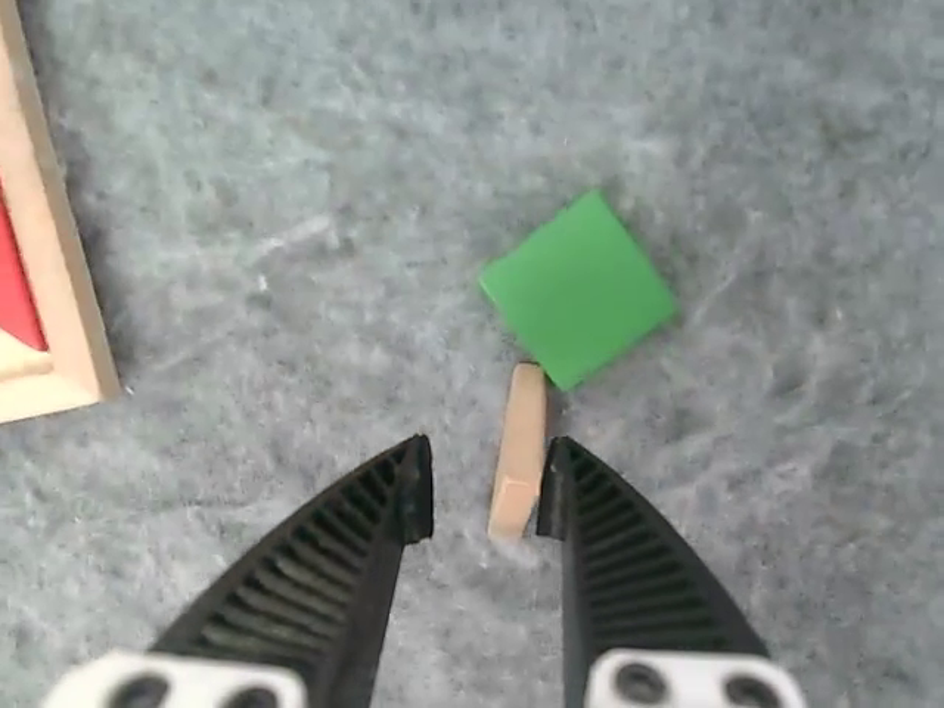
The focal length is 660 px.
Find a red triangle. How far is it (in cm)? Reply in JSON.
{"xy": [18, 310], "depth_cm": 15.9}
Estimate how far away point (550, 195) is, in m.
0.168
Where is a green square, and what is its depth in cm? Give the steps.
Pixel: (578, 291)
Endpoints: (518, 336), (639, 247)
Size in pixels = √((639 − 518)² + (336 − 247)²) = 150 px
True size ≈ 3.7 cm
Distance from the camera = focal length × true size / size in pixels = 660 × 3.7 / 150 = 16.3 cm
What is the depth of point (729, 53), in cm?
16.6
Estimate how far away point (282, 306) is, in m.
0.171
